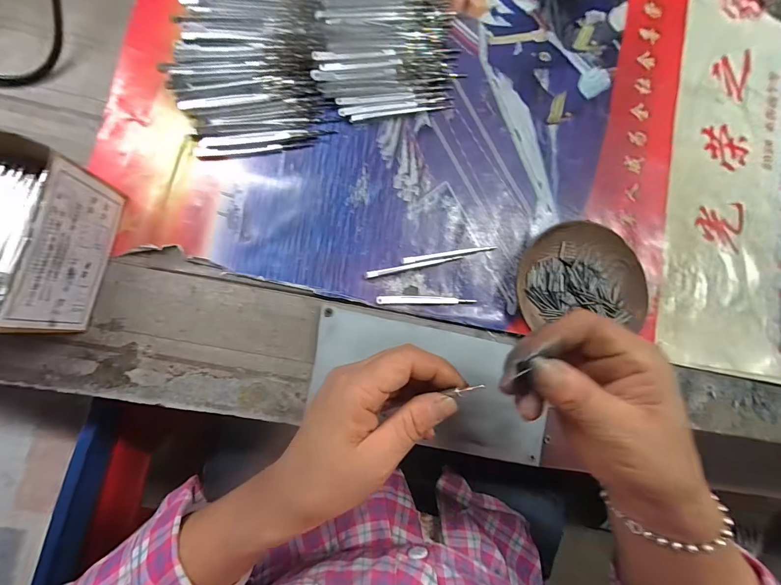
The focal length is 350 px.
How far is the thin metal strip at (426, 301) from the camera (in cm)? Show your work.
Endpoints: (375, 300), (475, 299)
Actual size: about 8.6 cm
Apparent size = sqrt((475 - 375)^2 + (300 - 299)^2) = 100 px
Distance = focal length * actual size / apparent size = 350 * 8.6 / 100 = 30.1 cm
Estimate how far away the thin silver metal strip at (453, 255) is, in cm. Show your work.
Endpoints: (400, 261), (496, 247)
Actual size: about 8.5 cm
Apparent size = sqrt((496 - 400)^2 + (261 - 247)^2) = 97 px
Distance = focal length * actual size / apparent size = 350 * 8.5 / 97 = 30.7 cm
